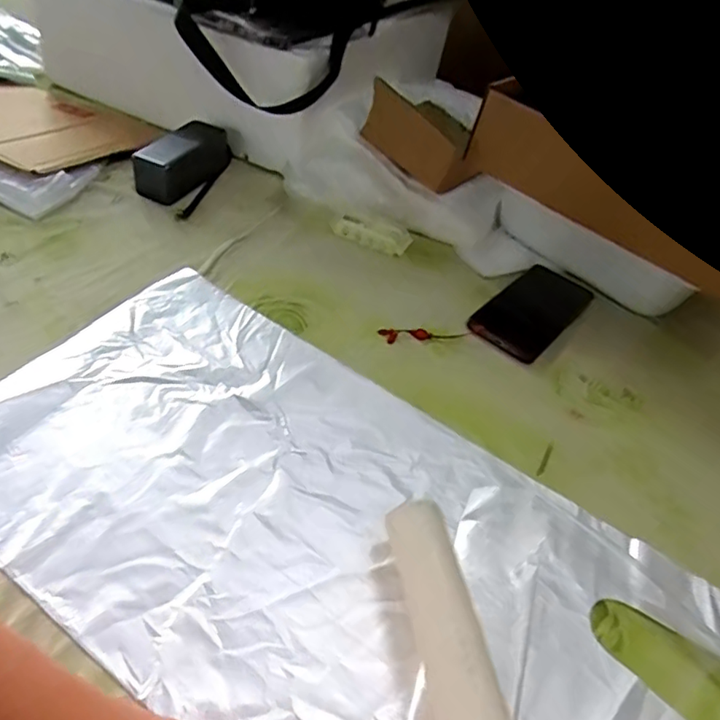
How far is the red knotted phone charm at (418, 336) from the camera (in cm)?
57.3
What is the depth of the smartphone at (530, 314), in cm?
61.2
